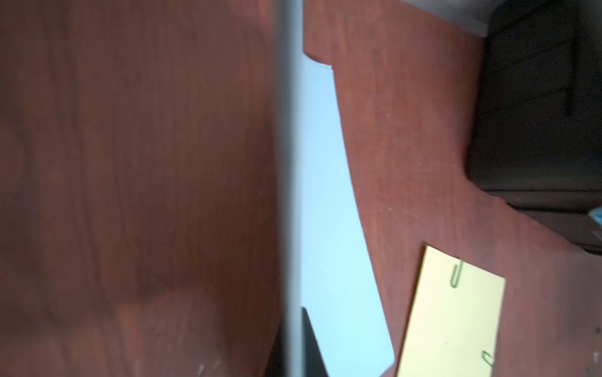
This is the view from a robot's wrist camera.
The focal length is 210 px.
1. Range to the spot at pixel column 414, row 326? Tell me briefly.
Roughly 188 mm.
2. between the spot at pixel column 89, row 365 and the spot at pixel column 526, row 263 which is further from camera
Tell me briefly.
The spot at pixel column 526, row 263, by depth.
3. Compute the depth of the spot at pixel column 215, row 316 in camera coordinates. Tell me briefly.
Around 118 mm.
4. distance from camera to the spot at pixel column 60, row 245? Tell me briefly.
Approximately 93 mm.
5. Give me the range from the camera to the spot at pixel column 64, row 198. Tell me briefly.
Roughly 93 mm.
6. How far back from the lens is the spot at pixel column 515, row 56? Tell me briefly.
210 mm or so.
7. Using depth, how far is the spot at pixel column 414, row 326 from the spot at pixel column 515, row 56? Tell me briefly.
roughly 265 mm
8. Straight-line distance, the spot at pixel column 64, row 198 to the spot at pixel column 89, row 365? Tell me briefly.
72 mm
